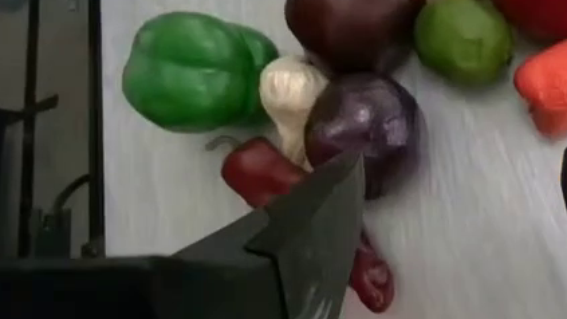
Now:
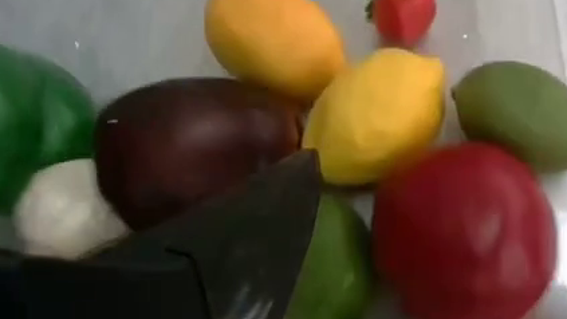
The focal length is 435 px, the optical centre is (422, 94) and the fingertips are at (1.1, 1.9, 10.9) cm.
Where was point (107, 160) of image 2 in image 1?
[305, 27]
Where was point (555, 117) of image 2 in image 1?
out of view
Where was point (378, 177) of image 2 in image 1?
out of view
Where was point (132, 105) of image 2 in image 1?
out of view
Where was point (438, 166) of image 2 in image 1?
out of view
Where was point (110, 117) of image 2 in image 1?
out of view
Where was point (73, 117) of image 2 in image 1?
[261, 43]
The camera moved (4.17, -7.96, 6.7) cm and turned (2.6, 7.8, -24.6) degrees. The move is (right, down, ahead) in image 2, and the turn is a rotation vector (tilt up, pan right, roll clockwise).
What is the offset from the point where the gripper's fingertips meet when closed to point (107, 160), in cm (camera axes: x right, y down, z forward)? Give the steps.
Match in image 1: (305, 27)
Lens distortion: small
Corrected for the turn = (305, 27) rotated by (-2.6, -7.8, 24.6) degrees = (278, -13)
Shift in y = -13 - 160 = -173 px
Pixels from centre = -13 - 94 = -107 px
Depth = (focal length * move down - pixels from centre * move ahead) / shift = (435 * (-7.96) - (-107) * 6.7) / (-173) = (-3462.6 - (-716.9)) / (-173) = -2745.7 / (-173) = 15.9 cm
Right of the camera ≈ -11.7 cm
Down from the camera ≈ 2.4 cm
From the fingertips = (right, down, depth) - fingertips = (-11.7, 2.4, 15.9) - (1.1, 1.9, 10.9) = (-12.8, 0.5, 5.0) cm
If I closed now, would that point be between the fingertips? no
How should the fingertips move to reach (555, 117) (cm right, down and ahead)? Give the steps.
Match in image 1: out of view, so can't triangulate
Depth ≈ 17.0 cm
Right of the camera = (x - centre x) * depth / focal length = (555 - 422) * 17.0 / 435 = 5.2 cm
Down from the camera = (y - centre y) * depth / focal length = (117 - 94) * 17.0 / 435 = 0.9 cm
From the fingertips = (right, down, depth) - fingertips = (5.2, 0.9, 17.0) - (1.1, 1.9, 10.9) = (4.1, -1.0, 6.1) cm
If I closed now, would that point be between the fingertips? no
